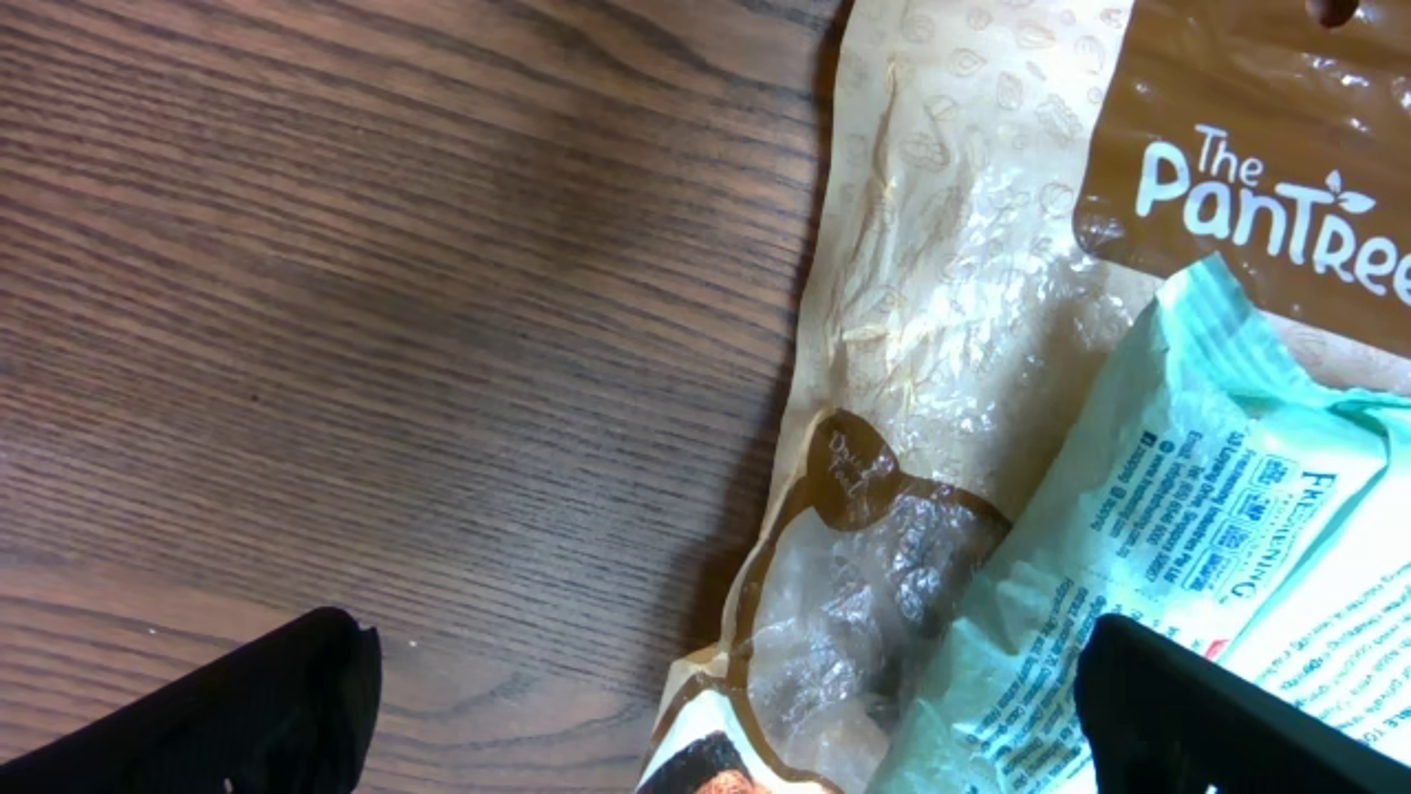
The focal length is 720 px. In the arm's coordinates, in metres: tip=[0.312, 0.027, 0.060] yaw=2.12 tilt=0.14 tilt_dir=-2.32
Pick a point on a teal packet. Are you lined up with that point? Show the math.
Teal packet: at (1226, 475)
Where the gripper would land: (716, 449)
Offset right in the picture ≈ 0.067 m
Offset up in the picture ≈ 0.026 m, ignoring height (the point only appears below the landing spot because of the viewpoint)
Picture right, in the arm's axes = (cos(yaw), sin(yaw)) = (cos(2.12), sin(2.12)) = (-0.522, 0.853)
Picture up, in the arm's axes = (-sin(yaw), cos(yaw)) = (-0.853, -0.522)
Move = offset right × picture right + offset up × picture up = 0.067 × (-0.522, 0.853) + 0.026 × (-0.853, -0.522) = (-0.057, 0.044) m
Goal = tip + move = (0.312, 0.027) + (-0.057, 0.044) = (0.255, 0.071) m
Length of the move = √((-0.057)² + 0.044²) = 0.072 m
Lined up (within 0.02 m)? 0.072 ≥ 0.02, so no
